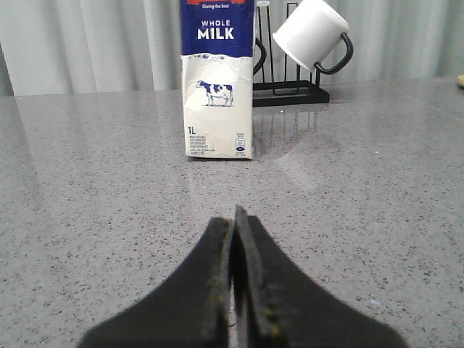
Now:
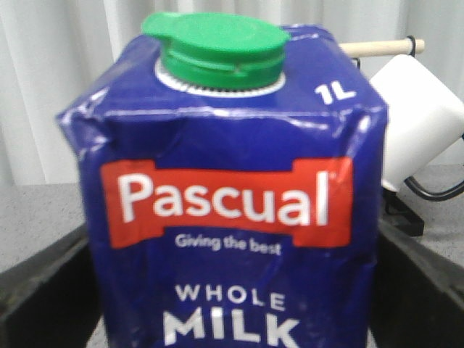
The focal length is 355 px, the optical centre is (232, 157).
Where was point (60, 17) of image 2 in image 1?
out of view
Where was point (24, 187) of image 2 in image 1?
[83, 94]
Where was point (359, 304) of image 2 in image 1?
[241, 18]
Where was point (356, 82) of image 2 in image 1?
out of view
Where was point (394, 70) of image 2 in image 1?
[304, 0]
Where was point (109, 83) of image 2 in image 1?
out of view
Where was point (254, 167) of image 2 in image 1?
out of view
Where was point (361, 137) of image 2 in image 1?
out of view
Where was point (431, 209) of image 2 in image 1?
[340, 96]
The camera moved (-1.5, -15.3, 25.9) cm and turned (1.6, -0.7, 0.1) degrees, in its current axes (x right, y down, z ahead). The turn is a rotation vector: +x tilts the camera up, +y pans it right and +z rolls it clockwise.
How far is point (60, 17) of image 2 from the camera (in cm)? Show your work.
Same point in image 1: out of view, so can't triangulate
Depth by eye ≈ 44.4 cm
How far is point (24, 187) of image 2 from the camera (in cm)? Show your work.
Same point in image 1: (83, 94)
Lens distortion: small
Without the rotation = (83, 94) rotated by (-1.6, 0.7, -0.1) degrees = (89, 105)
Disparity in y = 105 − 187 = -82 px
Pixels from centre = 105 − 157 = -52 px
Depth = (focal length × move down − pixels from centre × move ahead) / disparity = (355 × (-15.3) − (-52) × 25.9) / (-82) = (-5431.5 − (-1346.8)) / (-82) = -4084.7 / (-82) = 49.8 cm
